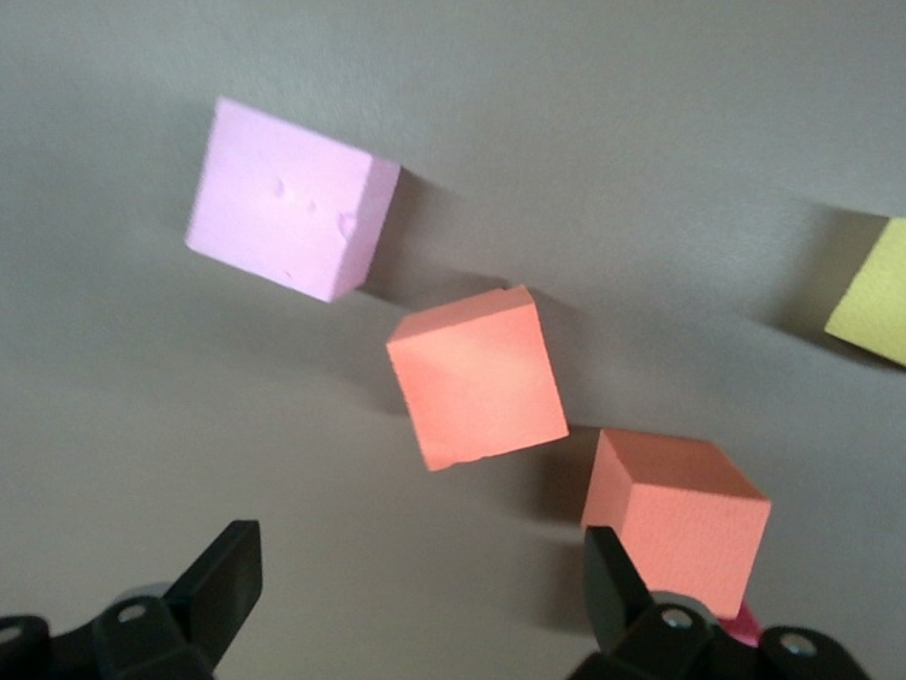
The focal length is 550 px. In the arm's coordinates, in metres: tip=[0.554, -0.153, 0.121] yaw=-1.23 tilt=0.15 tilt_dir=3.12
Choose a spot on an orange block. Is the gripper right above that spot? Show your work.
Orange block: at (470, 360)
Going straight down, the gripper lands at: (442, 453)
Offset right in the picture ≈ 0.012 m
Offset up in the picture ≈ 0.040 m
Picture right, in the arm's axes = (cos(yaw), sin(yaw)) = (cos(-1.23), sin(-1.23)) = (0.334, -0.942)
Picture up, in the arm's axes = (-sin(yaw), cos(yaw)) = (0.942, 0.334)
Move = offset right * picture right + offset up * picture up = 0.012 * (0.334, -0.942) + 0.040 * (0.942, 0.334) = (0.042, 0.002) m
Goal = tip + move = (0.554, -0.153) + (0.042, 0.002) = (0.596, -0.151) m
Length of the move = sqrt(0.042^2 + 0.002^2) = 0.042 m
Lined up (within 0.02 m)? 0.042 >= 0.02, so no
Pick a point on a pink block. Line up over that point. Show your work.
Pink block: at (290, 201)
Going straight down, the gripper lands at: (442, 453)
Offset right in the picture ≈ -0.056 m
Offset up in the picture ≈ 0.105 m
Picture right, in the arm's axes = (cos(yaw), sin(yaw)) = (cos(-1.23), sin(-1.23)) = (0.334, -0.942)
Picture up, in the arm's axes = (-sin(yaw), cos(yaw)) = (0.942, 0.334)
Move = offset right * picture right + offset up * picture up = -0.056 * (0.334, -0.942) + 0.105 * (0.942, 0.334) = (0.080, 0.088) m
Goal = tip + move = (0.554, -0.153) + (0.080, 0.088) = (0.634, -0.065) m
Length of the move = sqrt(0.080^2 + 0.088^2) = 0.119 m
Already lined up (within 0.02 m)? 0.119 >= 0.02, so no
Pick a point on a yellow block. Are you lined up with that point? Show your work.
Yellow block: at (869, 315)
Going straight down, the gripper lands at: (442, 453)
Offset right in the picture ≈ 0.191 m
Offset up in the picture ≈ 0.052 m
Picture right, in the arm's axes = (cos(yaw), sin(yaw)) = (cos(-1.23), sin(-1.23)) = (0.334, -0.942)
Picture up, in the arm's axes = (-sin(yaw), cos(yaw)) = (0.942, 0.334)
Move = offset right * picture right + offset up * picture up = 0.191 * (0.334, -0.942) + 0.052 * (0.942, 0.334) = (0.113, -0.163) m
Goal = tip + move = (0.554, -0.153) + (0.113, -0.163) = (0.667, -0.316) m
Length of the move = sqrt(0.113^2 + (-0.163)^2) = 0.198 m
Lined up (within 0.02 m)? 0.198 >= 0.02, so no
